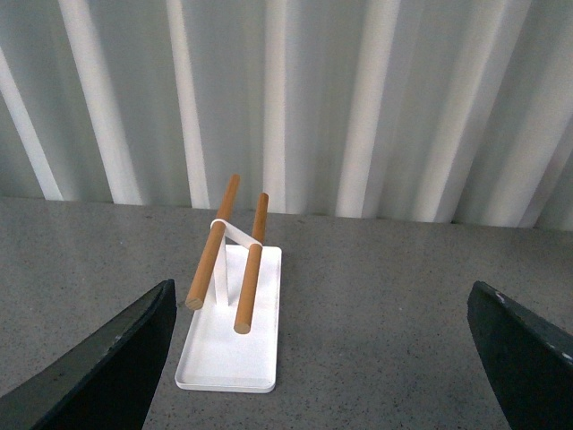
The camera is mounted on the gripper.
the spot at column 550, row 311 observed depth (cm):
50.1
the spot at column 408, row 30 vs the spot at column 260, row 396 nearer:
spot at column 260, row 396
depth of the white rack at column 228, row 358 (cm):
41.1
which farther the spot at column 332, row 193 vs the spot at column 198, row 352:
spot at column 332, row 193
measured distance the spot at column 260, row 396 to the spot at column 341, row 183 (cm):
41.9
